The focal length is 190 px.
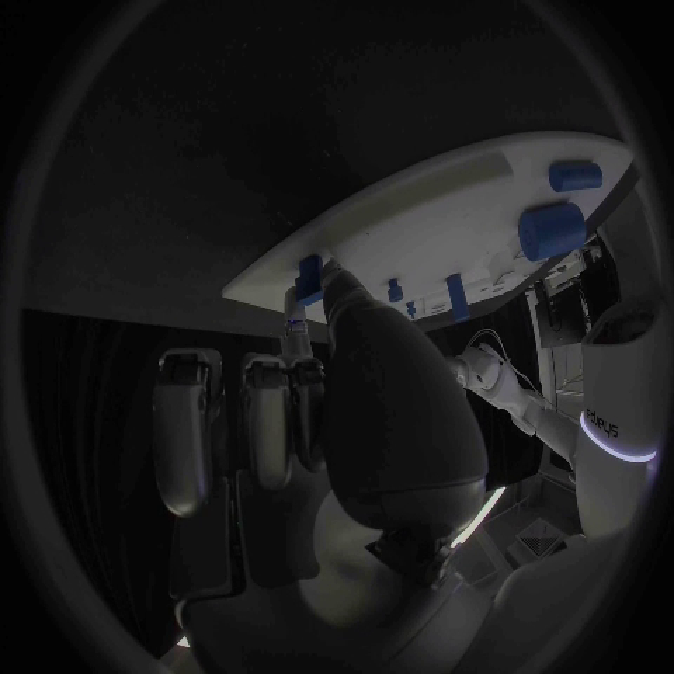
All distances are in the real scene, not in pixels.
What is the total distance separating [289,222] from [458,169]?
0.101m

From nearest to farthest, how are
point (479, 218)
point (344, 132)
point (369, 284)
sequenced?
point (344, 132) → point (479, 218) → point (369, 284)

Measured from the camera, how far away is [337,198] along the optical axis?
99 mm

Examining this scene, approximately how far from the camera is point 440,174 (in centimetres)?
7.5

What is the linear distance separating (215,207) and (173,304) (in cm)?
13.2

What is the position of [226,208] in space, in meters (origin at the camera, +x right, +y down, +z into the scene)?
(-0.060, -0.058, 0.087)

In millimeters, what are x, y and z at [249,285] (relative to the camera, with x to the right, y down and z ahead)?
(-74, -36, 154)

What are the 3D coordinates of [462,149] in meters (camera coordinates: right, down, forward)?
(0.068, -0.079, 0.066)

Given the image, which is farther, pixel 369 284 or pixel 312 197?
pixel 369 284

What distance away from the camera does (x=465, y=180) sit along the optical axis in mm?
69

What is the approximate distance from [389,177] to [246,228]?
89 millimetres

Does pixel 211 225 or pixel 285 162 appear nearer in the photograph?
pixel 285 162

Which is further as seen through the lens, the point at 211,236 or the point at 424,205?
the point at 211,236

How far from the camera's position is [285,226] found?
0.367 feet

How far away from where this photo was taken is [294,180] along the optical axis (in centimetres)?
8.3

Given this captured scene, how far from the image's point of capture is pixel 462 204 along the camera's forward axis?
0.257ft

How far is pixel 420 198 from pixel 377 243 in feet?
0.112

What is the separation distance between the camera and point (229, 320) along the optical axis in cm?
23.7

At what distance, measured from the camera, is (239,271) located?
143 mm

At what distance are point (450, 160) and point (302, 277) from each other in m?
0.112

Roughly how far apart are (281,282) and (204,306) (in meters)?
0.101

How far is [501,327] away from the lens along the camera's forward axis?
110.1 centimetres

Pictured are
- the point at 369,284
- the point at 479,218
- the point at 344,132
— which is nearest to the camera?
the point at 344,132
